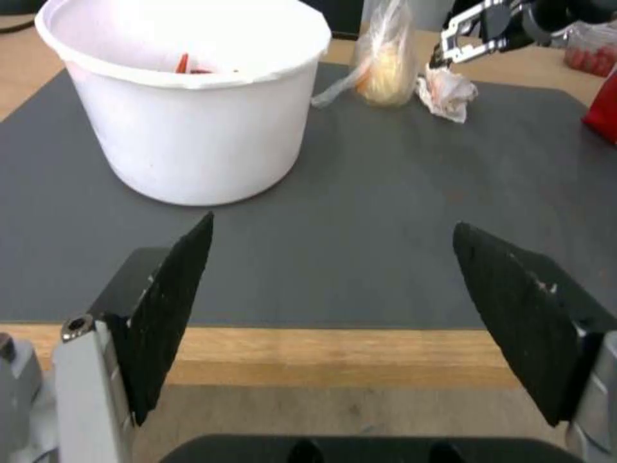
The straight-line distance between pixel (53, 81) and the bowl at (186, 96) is 11.2 inches.
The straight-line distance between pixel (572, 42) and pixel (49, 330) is 36.6 inches.
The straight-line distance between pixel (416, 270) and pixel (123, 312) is 8.3 inches.
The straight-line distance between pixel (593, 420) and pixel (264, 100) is 8.0 inches.
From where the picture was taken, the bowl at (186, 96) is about 7.8 inches away.
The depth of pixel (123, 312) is 3.0 inches.
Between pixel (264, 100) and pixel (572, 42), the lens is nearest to pixel (264, 100).
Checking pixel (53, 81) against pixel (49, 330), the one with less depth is pixel (49, 330).
